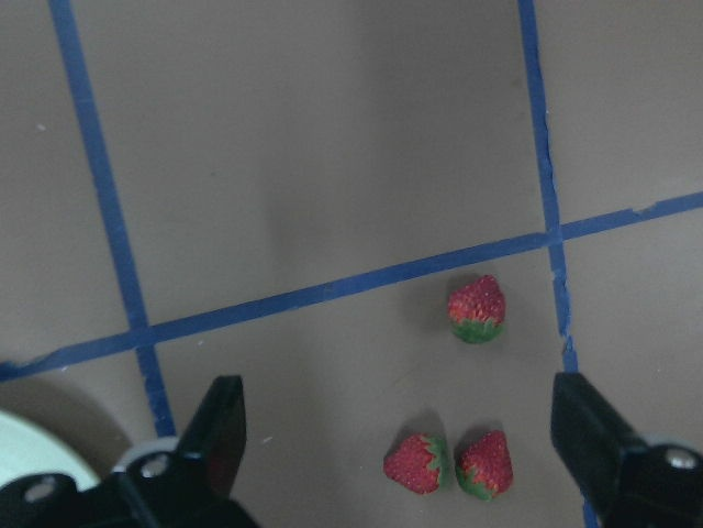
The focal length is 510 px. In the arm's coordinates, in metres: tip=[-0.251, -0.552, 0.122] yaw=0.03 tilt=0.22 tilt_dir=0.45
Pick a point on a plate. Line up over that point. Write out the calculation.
Plate: pixel (30, 450)
Going straight down, the gripper lands at: (339, 306)
Gap right in the picture ≈ -0.156 m
Gap up in the picture ≈ -0.060 m
Picture right, in the arm's axes = (cos(yaw), sin(yaw)) = (cos(0.03), sin(0.03)) = (1.000, 0.030)
Picture up, in the arm's axes = (-sin(yaw), cos(yaw)) = (-0.030, 1.000)
Move = gap right × picture right + gap up × picture up = -0.156 × (1.000, 0.030) + (-0.060) × (-0.030, 1.000) = (-0.154, -0.065) m
Goal = tip + move = (-0.251, -0.552) + (-0.154, -0.065) = (-0.405, -0.617) m
Length of the move = √((-0.154)² + (-0.065)²) = 0.167 m
Lined up before moving (within 0.02 m)? 0.167 ≥ 0.02, so no
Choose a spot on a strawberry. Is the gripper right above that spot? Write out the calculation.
Strawberry: pixel (419, 466)
Going straight down, the gripper lands at: (339, 306)
Gap right in the picture ≈ 0.037 m
Gap up in the picture ≈ -0.085 m
Picture right, in the arm's axes = (cos(yaw), sin(yaw)) = (cos(0.03), sin(0.03)) = (1.000, 0.030)
Picture up, in the arm's axes = (-sin(yaw), cos(yaw)) = (-0.030, 1.000)
Move = gap right × picture right + gap up × picture up = 0.037 × (1.000, 0.030) + (-0.085) × (-0.030, 1.000) = (0.040, -0.084) m
Goal = tip + move = (-0.251, -0.552) + (0.040, -0.084) = (-0.211, -0.636) m
Length of the move = √(0.040² + (-0.084)²) = 0.093 m
Lined up (within 0.02 m)? 0.093 ≥ 0.02, so no
